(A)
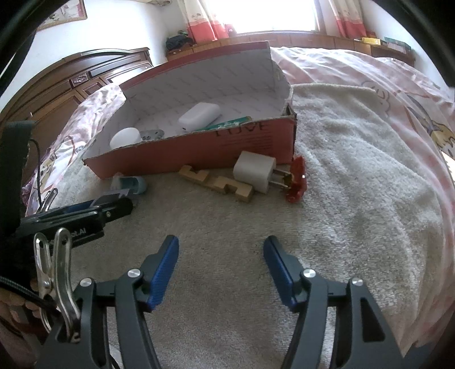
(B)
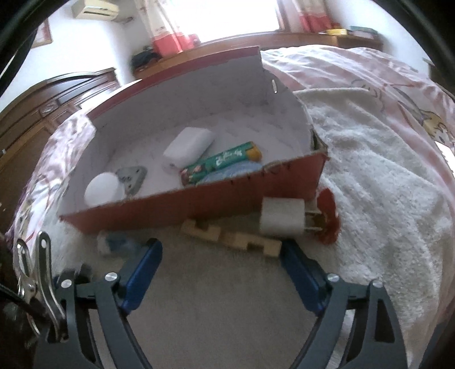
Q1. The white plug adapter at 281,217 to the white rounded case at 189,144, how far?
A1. 11.8cm

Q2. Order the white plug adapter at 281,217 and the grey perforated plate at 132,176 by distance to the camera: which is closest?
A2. the white plug adapter

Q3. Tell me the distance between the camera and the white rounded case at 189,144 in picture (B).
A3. 17.2cm

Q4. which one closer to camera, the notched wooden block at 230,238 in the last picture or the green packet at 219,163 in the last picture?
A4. the notched wooden block

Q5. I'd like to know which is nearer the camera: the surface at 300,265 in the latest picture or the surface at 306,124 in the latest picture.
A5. the surface at 300,265 in the latest picture

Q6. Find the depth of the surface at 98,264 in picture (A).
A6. 14.6cm

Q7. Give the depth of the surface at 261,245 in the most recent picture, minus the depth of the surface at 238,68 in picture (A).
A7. -9.9cm

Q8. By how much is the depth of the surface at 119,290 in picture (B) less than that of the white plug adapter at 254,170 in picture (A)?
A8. 6.8cm

